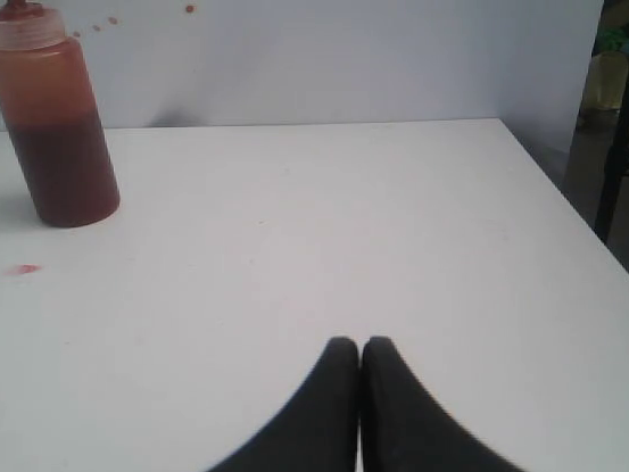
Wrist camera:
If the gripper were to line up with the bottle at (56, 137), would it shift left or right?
My answer: left.
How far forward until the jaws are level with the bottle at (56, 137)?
The bottle at (56, 137): 0.364 m.
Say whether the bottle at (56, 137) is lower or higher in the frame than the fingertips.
In the frame, the bottle at (56, 137) appears higher than the fingertips.
